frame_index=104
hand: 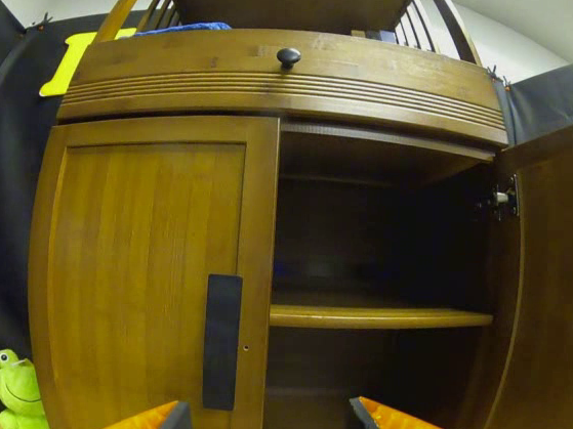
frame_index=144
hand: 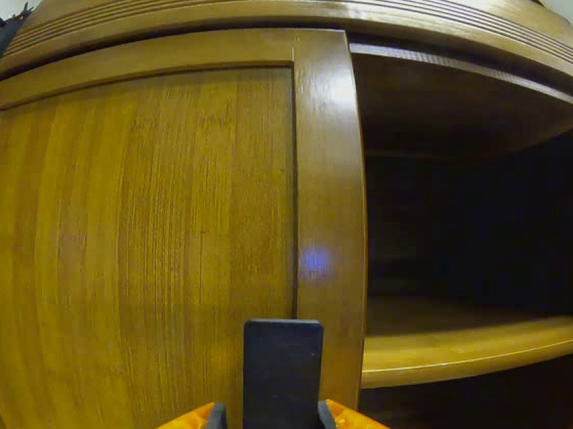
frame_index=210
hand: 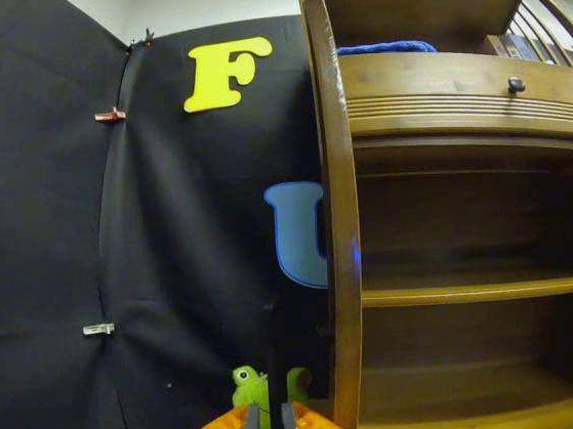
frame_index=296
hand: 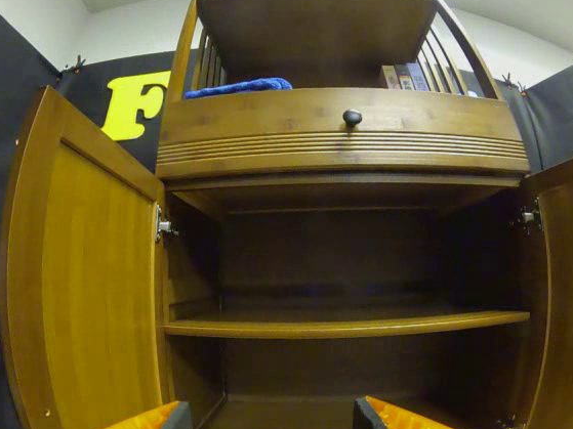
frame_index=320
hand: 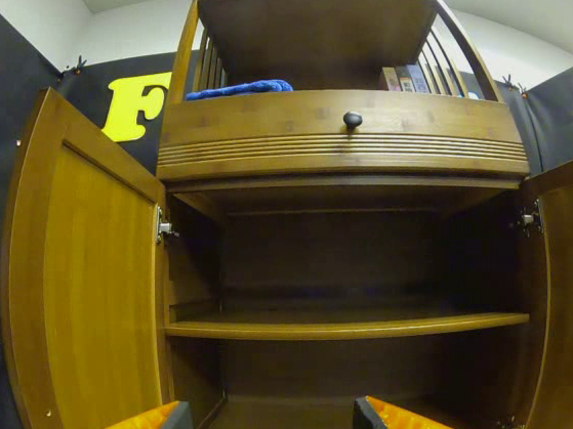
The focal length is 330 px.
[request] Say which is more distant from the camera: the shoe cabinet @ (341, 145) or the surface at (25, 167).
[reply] the shoe cabinet @ (341, 145)
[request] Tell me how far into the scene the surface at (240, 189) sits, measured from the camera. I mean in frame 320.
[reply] 47.6 centimeters
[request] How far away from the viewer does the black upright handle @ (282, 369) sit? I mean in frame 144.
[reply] 11.2 centimeters
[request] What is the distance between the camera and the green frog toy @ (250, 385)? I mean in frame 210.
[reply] 49.2 centimeters
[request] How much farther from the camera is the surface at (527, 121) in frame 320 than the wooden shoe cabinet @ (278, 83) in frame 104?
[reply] 66.6 centimeters
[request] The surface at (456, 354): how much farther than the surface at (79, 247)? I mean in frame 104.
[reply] 8.1 centimeters
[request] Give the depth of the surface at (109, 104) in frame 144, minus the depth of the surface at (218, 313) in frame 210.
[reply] -72.1 centimeters
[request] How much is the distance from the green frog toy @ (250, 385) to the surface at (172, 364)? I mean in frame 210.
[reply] 49.7 centimeters
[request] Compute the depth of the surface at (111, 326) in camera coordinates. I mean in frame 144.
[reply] 15.0 centimeters
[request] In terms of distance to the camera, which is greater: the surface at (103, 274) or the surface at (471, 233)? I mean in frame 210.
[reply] the surface at (103, 274)
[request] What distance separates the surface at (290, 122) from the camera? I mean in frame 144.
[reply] 17.1 centimeters
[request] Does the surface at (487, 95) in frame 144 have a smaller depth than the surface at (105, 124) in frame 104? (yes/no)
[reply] yes
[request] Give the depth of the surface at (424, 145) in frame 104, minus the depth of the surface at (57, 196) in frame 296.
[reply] 16.9 centimeters
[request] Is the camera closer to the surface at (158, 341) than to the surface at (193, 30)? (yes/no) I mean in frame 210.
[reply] yes
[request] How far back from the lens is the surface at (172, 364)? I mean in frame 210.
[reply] 85.5 centimeters
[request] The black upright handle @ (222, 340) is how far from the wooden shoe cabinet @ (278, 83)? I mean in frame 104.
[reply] 31.8 centimeters
